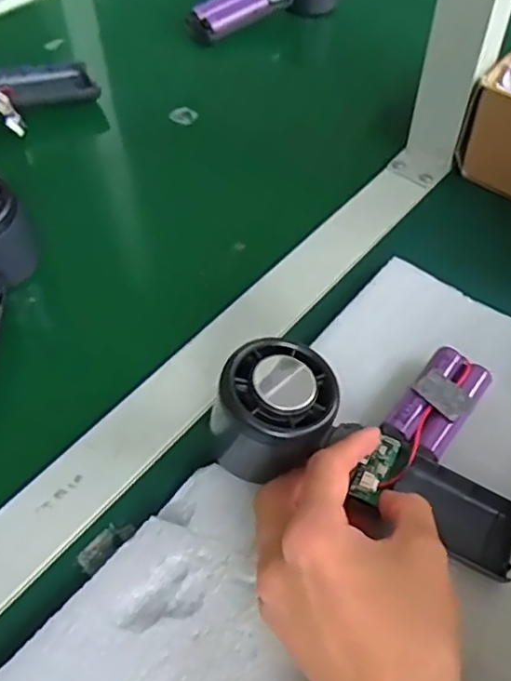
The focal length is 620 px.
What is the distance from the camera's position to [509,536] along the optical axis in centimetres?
28.4

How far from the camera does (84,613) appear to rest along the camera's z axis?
0.272 m

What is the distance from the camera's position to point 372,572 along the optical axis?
8.67 inches

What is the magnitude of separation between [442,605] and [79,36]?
692mm

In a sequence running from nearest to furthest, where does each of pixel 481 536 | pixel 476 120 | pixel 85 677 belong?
1. pixel 85 677
2. pixel 481 536
3. pixel 476 120

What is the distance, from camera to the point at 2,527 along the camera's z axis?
312 mm

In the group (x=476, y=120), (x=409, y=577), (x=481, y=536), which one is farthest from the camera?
(x=476, y=120)

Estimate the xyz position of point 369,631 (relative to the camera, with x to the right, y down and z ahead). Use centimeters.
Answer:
(4.1, 10.6, 21.0)

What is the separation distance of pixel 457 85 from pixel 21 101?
324mm

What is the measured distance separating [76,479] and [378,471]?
0.515 feet

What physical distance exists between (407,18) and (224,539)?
80.4 cm

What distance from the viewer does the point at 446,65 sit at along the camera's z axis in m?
0.463

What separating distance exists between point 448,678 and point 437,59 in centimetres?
41.9

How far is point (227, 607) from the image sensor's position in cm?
27.4

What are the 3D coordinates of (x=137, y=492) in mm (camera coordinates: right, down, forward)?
(-60, 81, 323)

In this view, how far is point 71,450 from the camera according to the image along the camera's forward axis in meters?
0.341

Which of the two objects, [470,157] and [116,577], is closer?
[116,577]

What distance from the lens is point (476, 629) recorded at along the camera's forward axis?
10.30 inches

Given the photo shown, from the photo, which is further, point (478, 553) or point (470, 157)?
point (470, 157)

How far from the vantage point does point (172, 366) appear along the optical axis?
0.377m

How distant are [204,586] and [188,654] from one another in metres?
0.031

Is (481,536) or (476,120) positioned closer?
(481,536)

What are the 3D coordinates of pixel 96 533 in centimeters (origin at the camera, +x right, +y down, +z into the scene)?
(-7.9, 9.8, 31.0)
